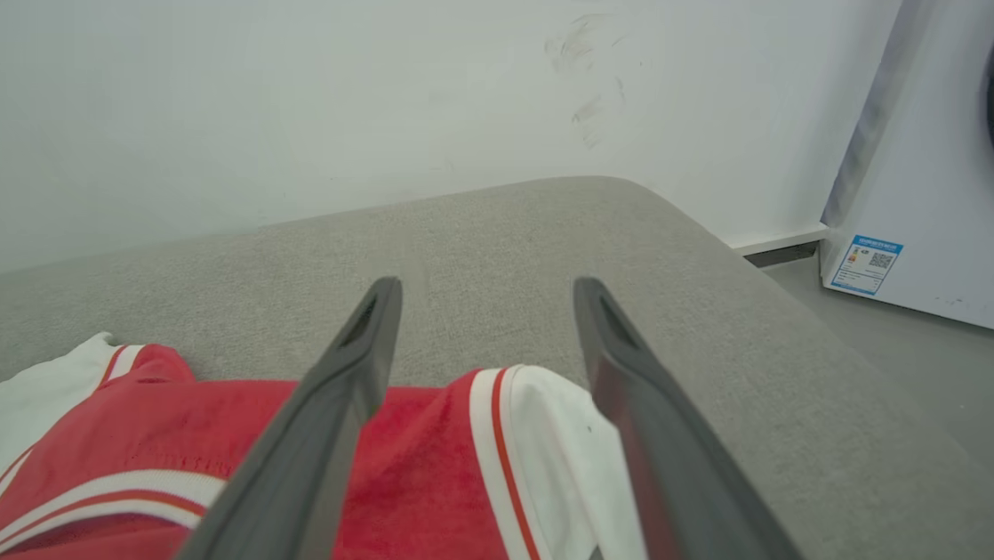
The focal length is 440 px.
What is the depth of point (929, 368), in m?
0.671
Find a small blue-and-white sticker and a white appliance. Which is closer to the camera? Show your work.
Small blue-and-white sticker: at (865, 263), depth ≈ 75.3 cm
White appliance: at (922, 171), depth ≈ 63.7 cm
Comparison: 63.7 < 75.3
Answer: white appliance
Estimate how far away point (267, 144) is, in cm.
55.5
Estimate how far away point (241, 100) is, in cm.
52.2
